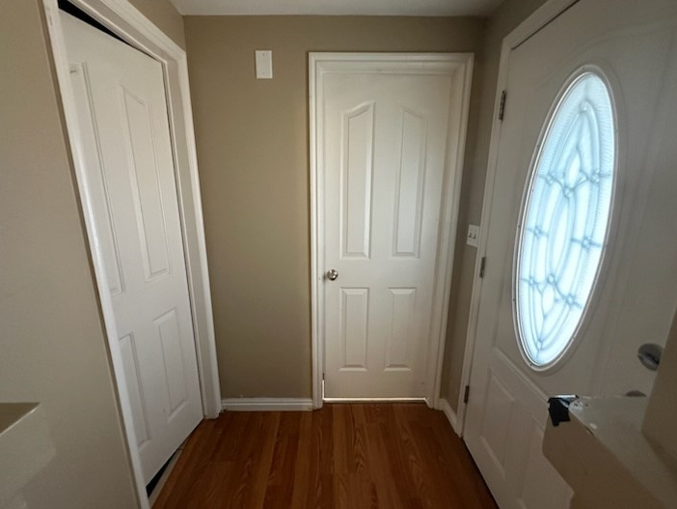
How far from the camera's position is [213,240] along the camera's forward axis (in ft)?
5.57

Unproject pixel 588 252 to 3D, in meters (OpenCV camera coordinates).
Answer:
(0.77, 0.00, 0.94)

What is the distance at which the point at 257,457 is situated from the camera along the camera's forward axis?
5.20 ft

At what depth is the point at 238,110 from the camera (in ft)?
5.13

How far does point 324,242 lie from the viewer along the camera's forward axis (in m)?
1.77

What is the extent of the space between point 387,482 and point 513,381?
81 centimetres

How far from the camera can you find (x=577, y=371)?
95cm

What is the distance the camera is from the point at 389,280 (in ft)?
6.04

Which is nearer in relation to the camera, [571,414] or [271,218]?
[571,414]

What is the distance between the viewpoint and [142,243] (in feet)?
4.28

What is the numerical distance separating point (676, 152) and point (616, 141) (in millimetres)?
162

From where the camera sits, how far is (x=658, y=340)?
0.73 m

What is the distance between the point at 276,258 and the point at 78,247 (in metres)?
0.98

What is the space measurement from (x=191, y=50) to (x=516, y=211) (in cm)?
172

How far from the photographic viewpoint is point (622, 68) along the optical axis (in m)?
0.83

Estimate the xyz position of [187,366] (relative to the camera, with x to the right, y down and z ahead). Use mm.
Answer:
(-874, 647, 1669)

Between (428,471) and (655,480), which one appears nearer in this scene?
(655,480)

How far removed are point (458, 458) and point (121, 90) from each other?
2.39m

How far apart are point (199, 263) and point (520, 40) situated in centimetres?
181

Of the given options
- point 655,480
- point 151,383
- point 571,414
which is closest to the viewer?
point 655,480

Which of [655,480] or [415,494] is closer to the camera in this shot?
[655,480]

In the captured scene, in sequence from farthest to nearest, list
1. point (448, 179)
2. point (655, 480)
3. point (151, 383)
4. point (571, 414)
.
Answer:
point (448, 179), point (151, 383), point (571, 414), point (655, 480)

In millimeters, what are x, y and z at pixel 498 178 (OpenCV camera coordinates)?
(732, -348, 1403)
